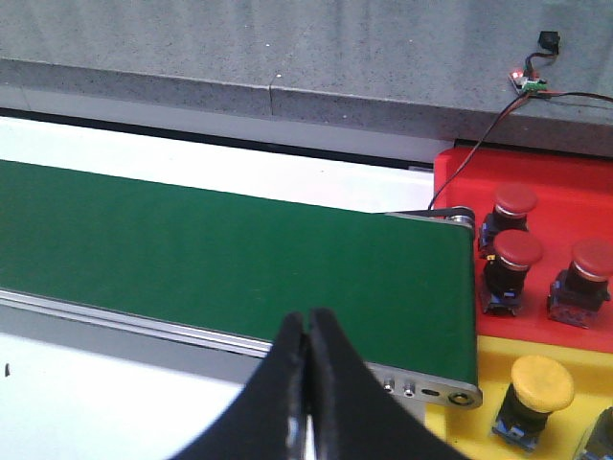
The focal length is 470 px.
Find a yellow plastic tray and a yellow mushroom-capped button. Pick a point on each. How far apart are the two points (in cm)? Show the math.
Yellow plastic tray: at (465, 428), depth: about 35.5 cm
Yellow mushroom-capped button: at (543, 383), depth: about 29.9 cm
Gap across the image: about 6.1 cm
Depth gap = 35.5 - 29.9 = 5.6 cm
Total distance = sqrt(gap across the image^2 + depth gap^2) = sqrt(6.1^2 + 5.6^2) = 8.3 cm
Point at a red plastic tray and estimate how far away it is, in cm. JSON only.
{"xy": [573, 187], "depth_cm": 54.1}
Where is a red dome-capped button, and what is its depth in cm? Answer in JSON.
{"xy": [518, 246], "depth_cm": 38.5}
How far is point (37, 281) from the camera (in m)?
0.379
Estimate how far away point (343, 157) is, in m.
0.603
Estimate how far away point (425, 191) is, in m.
0.557
